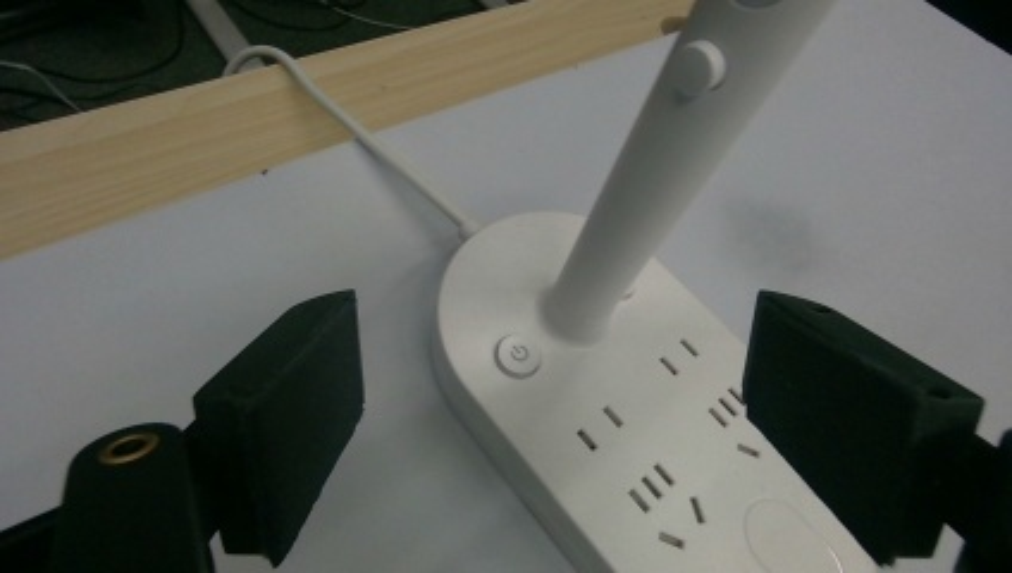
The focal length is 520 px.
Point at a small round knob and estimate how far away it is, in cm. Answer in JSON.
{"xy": [698, 70], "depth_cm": 9.7}
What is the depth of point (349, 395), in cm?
9.1
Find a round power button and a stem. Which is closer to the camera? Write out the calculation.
Round power button: at (516, 356), depth ≈ 17.7 cm
Stem: at (650, 168), depth ≈ 12.0 cm
Depths: 12.0 < 17.7
Answer: stem
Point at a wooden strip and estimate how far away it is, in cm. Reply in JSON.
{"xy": [239, 132], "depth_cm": 27.5}
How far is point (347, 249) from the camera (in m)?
0.224
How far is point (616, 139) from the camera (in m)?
0.295
